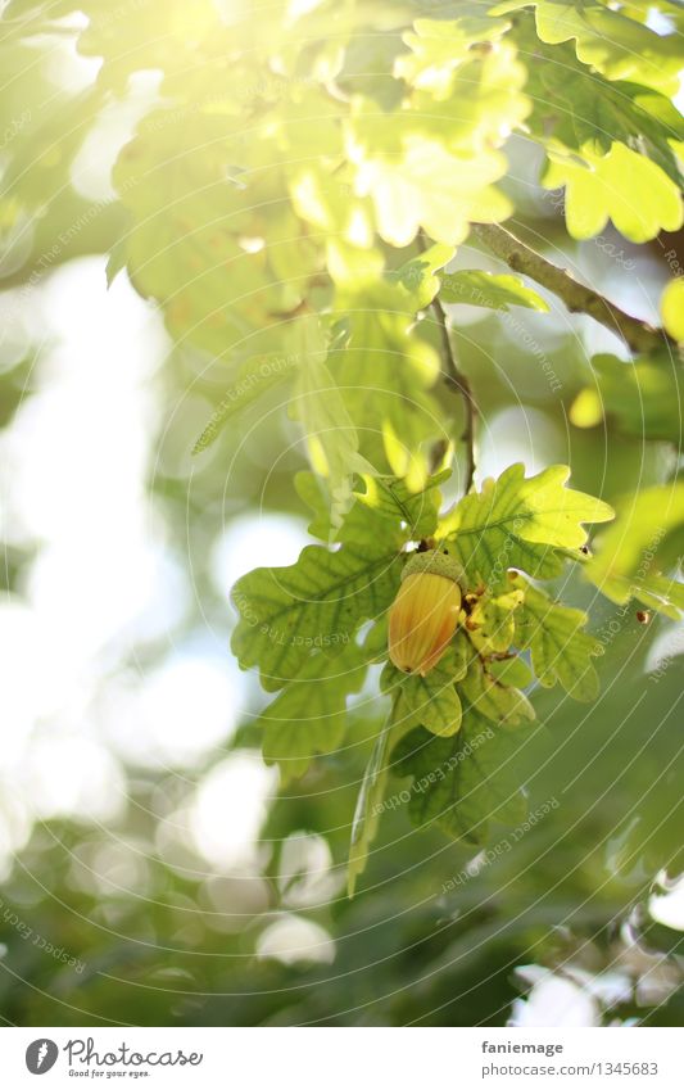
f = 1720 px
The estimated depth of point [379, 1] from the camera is 0.41m.
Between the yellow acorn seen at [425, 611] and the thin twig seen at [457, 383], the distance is 0.09m.
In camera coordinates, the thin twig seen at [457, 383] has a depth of 0.43m.
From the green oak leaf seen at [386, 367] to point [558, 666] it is 0.09m.
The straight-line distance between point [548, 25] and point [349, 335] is 0.09m.
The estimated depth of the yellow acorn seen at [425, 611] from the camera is 0.37m.
